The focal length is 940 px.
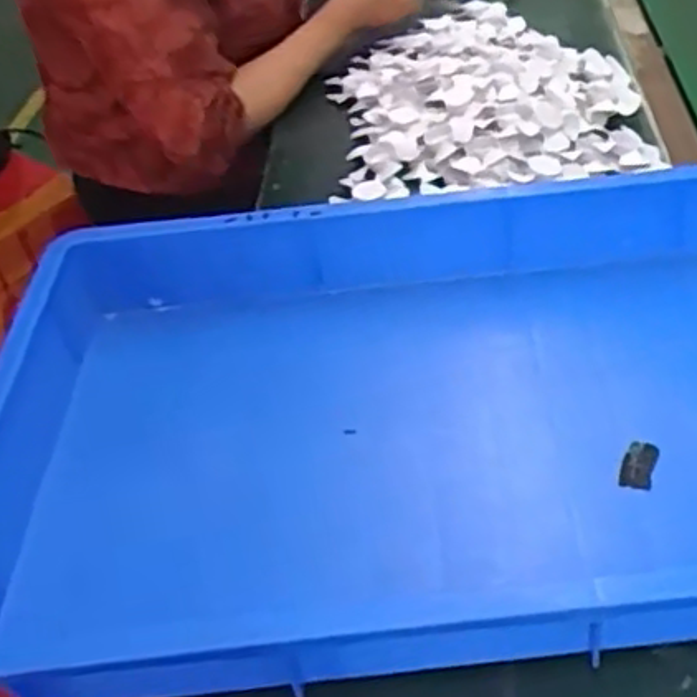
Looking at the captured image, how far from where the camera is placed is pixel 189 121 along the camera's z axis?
951mm

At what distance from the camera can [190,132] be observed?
96.3 centimetres

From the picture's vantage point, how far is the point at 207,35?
91.6cm

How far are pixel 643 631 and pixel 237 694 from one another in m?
0.22

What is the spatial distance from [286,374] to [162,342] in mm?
107

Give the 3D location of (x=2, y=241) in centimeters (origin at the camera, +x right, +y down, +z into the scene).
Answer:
(-45.2, -14.2, 128.3)

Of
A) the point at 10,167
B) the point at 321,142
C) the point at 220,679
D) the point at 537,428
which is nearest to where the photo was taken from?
the point at 220,679

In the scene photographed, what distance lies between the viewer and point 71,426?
2.286 ft

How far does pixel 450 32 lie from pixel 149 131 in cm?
36.1

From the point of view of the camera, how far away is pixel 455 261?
75.8 centimetres

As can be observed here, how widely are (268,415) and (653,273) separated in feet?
1.07

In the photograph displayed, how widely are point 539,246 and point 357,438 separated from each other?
0.22 metres

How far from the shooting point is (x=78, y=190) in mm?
1255

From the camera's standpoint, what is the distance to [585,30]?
43.39 inches

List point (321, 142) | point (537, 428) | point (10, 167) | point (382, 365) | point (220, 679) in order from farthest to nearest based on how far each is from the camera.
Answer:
1. point (10, 167)
2. point (321, 142)
3. point (382, 365)
4. point (537, 428)
5. point (220, 679)

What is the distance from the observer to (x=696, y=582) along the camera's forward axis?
18.11 inches

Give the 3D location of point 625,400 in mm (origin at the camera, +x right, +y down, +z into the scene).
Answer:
(194, 37, 650)

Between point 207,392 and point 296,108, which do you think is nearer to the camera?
point 207,392

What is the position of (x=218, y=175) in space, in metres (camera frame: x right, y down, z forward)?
(-0.142, -0.190, 1.042)

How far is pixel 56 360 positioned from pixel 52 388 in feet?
0.07

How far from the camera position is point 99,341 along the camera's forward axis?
752 millimetres

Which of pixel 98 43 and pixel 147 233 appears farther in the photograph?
pixel 98 43

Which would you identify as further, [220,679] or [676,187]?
[676,187]
